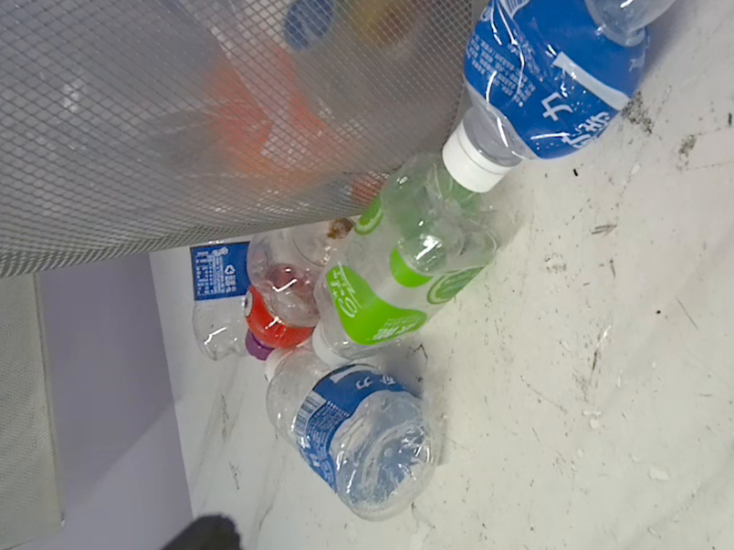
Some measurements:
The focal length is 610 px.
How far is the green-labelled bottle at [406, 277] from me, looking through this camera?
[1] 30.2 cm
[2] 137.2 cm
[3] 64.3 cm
1
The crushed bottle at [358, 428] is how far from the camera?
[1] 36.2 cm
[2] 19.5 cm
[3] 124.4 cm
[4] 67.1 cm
1
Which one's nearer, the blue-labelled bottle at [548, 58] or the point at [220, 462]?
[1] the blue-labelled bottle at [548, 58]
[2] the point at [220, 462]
1
